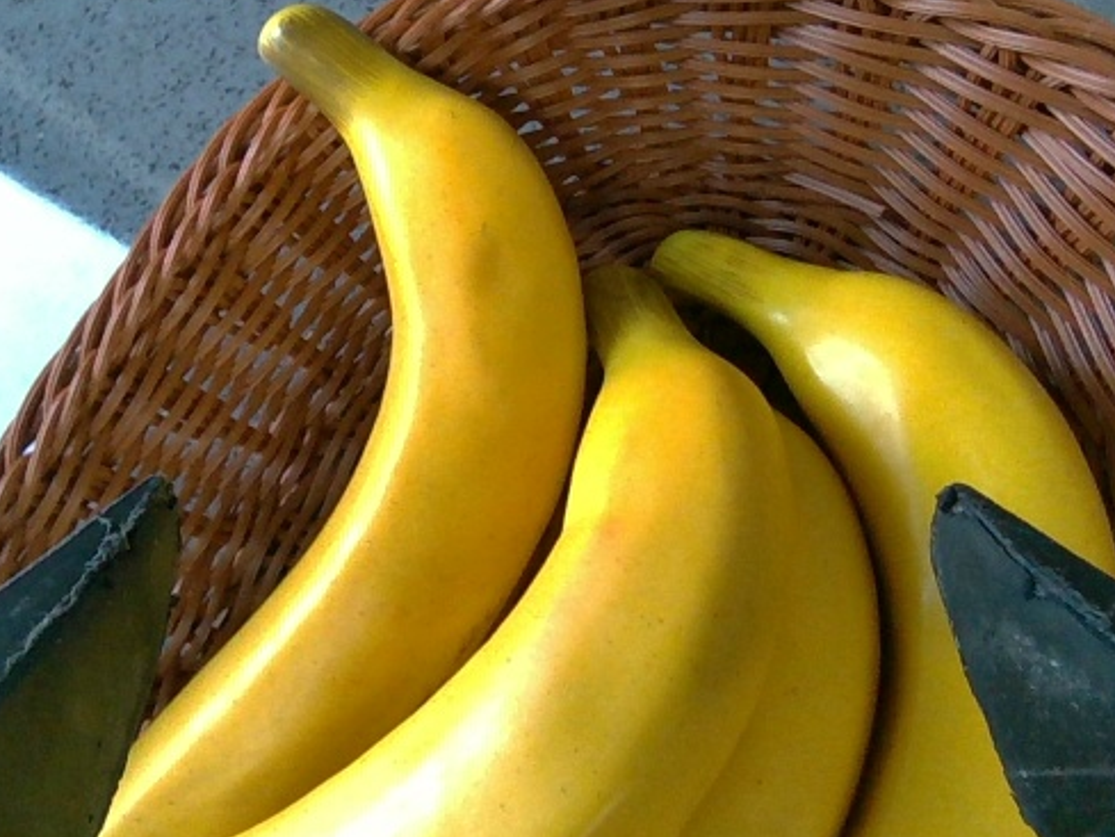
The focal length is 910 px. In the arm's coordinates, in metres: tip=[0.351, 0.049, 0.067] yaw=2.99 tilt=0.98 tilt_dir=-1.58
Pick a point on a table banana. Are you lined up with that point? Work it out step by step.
Table banana: at (413, 566)
Going straight down, the gripper lands at: (585, 564)
Gap right in the image ≈ -0.032 m
Gap up in the image ≈ 0.003 m
Image right, in the arm's axes = (cos(yaw), sin(yaw)) = (cos(2.99), sin(2.99)) = (-0.989, 0.151)
Image up, in the arm's axes = (-sin(yaw), cos(yaw)) = (-0.151, -0.989)
Move = gap right × image right + gap up × image up = -0.032 × (-0.989, 0.151) + 0.003 × (-0.151, -0.989) = (0.031, -0.008) m
Goal = tip + move = (0.351, 0.049) + (0.031, -0.008) = (0.382, 0.041) m
Distance to move = √(0.031² + (-0.008)²) = 0.032 m
Lined up (within 0.02 m)? 0.032 ≥ 0.02, so no
